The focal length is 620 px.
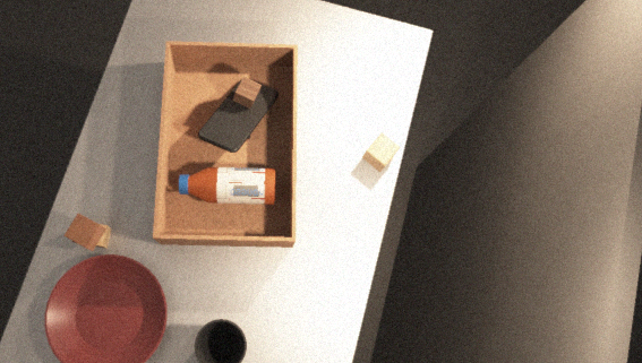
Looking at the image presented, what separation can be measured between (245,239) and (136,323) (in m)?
0.208

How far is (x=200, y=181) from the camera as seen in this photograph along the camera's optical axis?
2.960ft

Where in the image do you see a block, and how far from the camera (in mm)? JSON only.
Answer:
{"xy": [247, 92], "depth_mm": 924}

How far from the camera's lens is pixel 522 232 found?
888 millimetres

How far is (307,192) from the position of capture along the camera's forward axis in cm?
96.8

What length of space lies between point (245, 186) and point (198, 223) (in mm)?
101

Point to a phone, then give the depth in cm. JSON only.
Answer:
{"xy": [237, 120], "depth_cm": 93.4}

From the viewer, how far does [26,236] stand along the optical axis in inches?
65.85

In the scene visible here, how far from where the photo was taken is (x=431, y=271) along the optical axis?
1318 mm

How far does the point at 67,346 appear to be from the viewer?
0.868 meters

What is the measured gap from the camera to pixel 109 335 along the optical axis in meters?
0.888

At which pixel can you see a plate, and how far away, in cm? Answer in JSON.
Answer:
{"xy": [105, 317], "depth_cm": 89.3}

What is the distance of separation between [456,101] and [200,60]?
1.087 metres

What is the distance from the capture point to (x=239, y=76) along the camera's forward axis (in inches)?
39.22

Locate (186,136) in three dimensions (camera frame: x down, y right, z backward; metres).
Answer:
(-0.072, -0.213, -0.965)

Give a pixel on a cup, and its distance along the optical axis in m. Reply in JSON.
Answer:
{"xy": [220, 346], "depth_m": 0.900}

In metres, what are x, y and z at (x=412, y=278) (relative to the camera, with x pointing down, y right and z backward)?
(0.226, 0.211, -1.476)

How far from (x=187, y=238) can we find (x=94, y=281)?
0.167 metres
